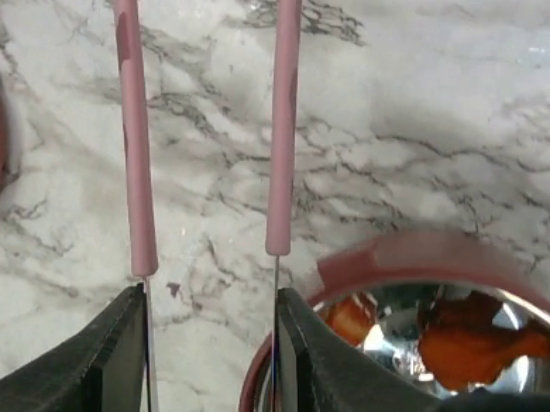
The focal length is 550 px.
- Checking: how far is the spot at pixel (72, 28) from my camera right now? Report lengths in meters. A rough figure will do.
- 0.31 m
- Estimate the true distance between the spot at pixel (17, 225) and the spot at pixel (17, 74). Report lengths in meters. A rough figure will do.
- 0.09 m
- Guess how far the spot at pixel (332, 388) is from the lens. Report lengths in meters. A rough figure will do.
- 0.08 m
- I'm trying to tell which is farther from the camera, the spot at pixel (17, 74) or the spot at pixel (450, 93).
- The spot at pixel (17, 74)
